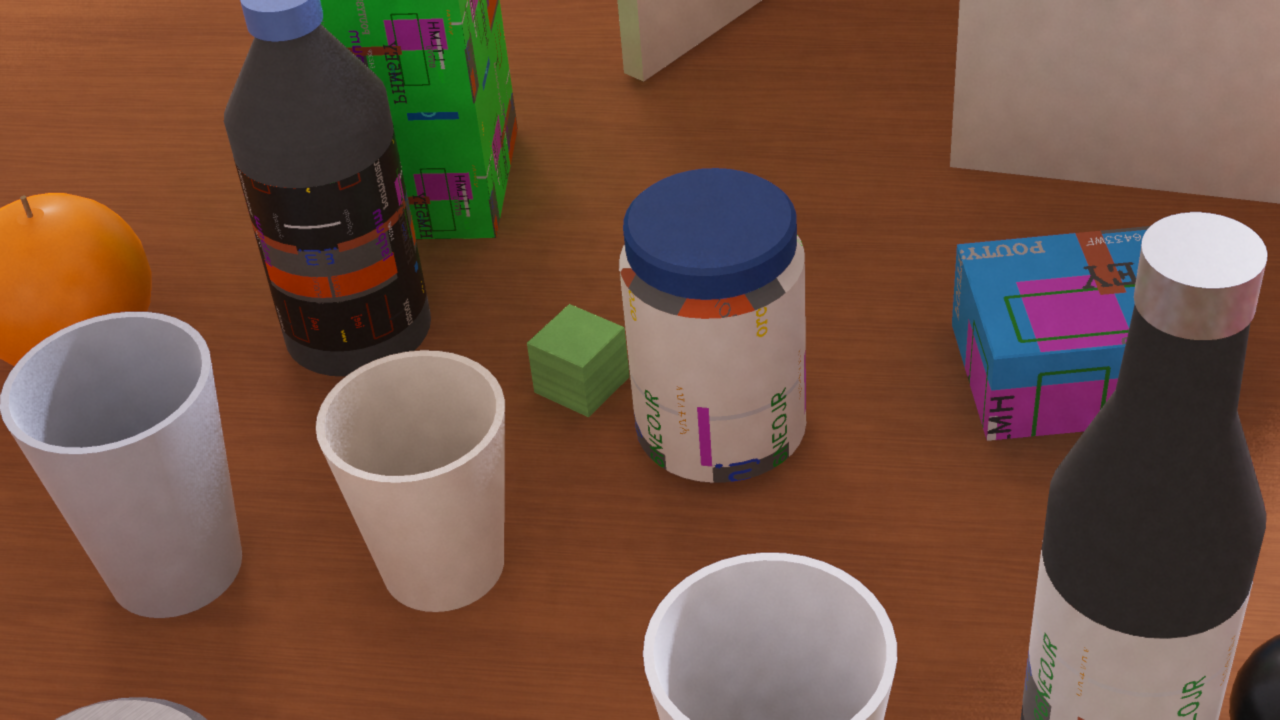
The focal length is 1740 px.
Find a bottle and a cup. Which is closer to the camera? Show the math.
Bottle: at (325, 193), depth: about 70.4 cm
Cup: at (145, 481), depth: about 61.5 cm
Comparison: 61.5 < 70.4
Closer: cup
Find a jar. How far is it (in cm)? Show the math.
Position in the image: (715, 324)
Edge pixels: (710, 168), (714, 482)
Size in the image = sqrt((714 - 710)^2 + (482 - 168)^2) = 314 px
Actual size: about 12.5 cm
Depth = focal length * actual size / size in the image = 1740 * 12.5 / 314 = 69.3 cm
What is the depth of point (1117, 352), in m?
0.684
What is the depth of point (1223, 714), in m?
0.607
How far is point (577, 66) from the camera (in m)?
0.943
